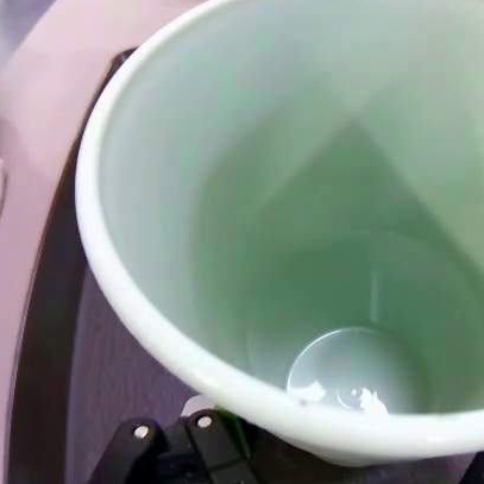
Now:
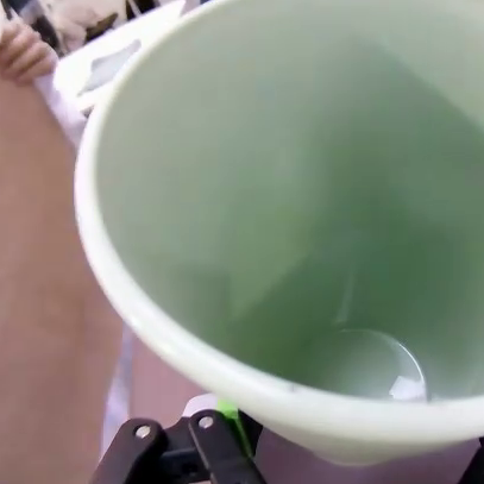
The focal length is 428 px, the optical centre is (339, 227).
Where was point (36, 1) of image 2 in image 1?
out of view
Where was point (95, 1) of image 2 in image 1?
out of view
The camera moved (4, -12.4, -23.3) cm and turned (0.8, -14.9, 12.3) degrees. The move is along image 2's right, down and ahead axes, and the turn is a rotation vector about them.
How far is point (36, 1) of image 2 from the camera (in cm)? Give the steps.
In image 1: out of view, so can't triangulate
Depth by eye ~ 278.1 cm
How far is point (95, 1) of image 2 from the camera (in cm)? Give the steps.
In image 1: out of view, so can't triangulate
Depth by eye ~ 292.5 cm
